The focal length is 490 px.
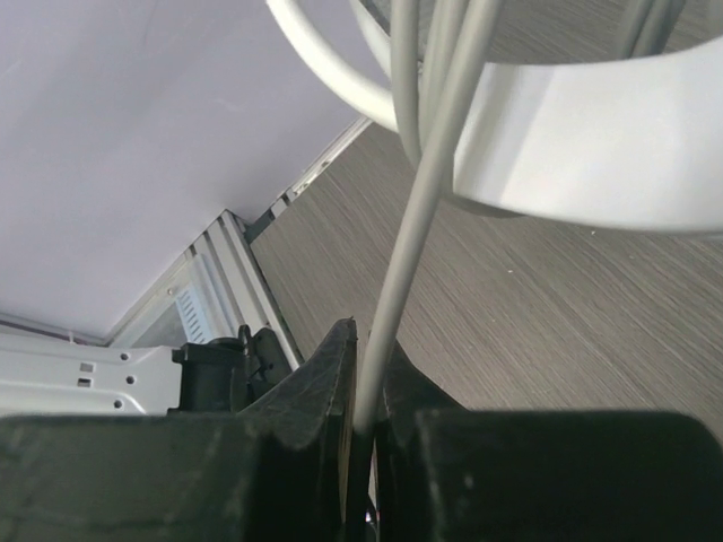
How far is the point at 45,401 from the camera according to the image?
311 mm

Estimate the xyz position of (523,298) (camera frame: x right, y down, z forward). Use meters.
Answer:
(0.136, 0.023, 0.408)

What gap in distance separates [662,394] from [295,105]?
0.51 meters

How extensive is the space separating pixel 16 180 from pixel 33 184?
0.02 m

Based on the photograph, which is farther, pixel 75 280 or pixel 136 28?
pixel 75 280

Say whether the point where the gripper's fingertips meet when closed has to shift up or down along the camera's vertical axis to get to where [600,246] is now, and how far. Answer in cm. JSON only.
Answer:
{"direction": "up", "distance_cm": 3.9}

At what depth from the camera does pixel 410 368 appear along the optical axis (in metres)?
0.10

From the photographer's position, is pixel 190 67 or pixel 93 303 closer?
pixel 190 67

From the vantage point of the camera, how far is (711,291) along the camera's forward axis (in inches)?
13.13

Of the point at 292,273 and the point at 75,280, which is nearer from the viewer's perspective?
the point at 292,273

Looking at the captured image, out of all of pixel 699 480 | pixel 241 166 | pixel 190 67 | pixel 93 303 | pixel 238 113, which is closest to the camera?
pixel 699 480

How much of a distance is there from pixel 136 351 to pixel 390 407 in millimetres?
322

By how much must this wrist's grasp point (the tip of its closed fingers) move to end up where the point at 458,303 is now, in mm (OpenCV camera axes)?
(88, 9, 290)

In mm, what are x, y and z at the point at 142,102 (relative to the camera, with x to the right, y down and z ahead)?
(-240, -186, 541)

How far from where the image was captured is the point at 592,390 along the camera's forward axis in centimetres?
35.4

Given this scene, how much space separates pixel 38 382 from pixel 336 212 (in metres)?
0.34

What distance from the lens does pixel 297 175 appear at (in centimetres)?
69.8

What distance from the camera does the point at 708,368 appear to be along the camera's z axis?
31.9 cm

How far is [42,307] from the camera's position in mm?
662

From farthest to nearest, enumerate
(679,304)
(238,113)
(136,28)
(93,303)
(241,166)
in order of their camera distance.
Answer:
(93,303) > (241,166) > (238,113) > (136,28) > (679,304)

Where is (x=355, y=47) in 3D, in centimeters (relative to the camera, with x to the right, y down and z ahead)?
(-0.7, -28.6, 62.9)

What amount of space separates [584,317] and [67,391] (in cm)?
37.2

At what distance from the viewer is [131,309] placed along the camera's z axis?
2.383 feet

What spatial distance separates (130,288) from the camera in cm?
70.7

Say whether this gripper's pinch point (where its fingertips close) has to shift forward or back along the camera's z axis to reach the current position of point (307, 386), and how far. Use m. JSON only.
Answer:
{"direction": "back", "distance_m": 0.055}

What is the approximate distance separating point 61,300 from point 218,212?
243 millimetres

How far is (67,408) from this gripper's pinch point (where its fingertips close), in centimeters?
26.4
